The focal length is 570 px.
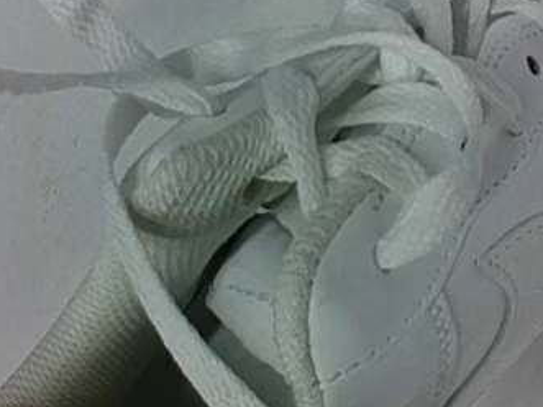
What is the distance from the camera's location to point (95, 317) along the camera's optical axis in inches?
4.32

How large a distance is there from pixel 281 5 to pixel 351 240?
16.3 cm

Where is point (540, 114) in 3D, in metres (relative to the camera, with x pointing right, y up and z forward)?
(0.051, 0.017, 0.098)

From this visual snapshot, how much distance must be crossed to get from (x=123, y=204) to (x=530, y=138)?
0.236 feet

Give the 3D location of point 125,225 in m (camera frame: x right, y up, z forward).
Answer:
(-0.021, -0.003, 0.081)

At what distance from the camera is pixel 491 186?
0.09m

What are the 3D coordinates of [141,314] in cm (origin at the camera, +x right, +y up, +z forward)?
(-2.7, -2.3, 11.3)

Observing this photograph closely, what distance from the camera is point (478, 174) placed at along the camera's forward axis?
78mm

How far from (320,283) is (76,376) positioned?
0.07m

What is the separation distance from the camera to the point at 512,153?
0.09 m

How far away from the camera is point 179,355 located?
7.9 cm

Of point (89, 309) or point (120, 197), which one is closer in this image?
point (120, 197)

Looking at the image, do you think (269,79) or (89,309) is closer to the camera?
(269,79)

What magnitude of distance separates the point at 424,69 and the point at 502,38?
0.03m

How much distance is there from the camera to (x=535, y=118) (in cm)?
9.7

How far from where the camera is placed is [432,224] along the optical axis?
0.07m

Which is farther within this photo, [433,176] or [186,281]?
[186,281]

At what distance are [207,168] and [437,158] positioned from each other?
0.109ft

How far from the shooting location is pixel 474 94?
0.08m

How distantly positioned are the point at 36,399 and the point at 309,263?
0.255 ft

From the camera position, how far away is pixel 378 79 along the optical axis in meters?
0.09
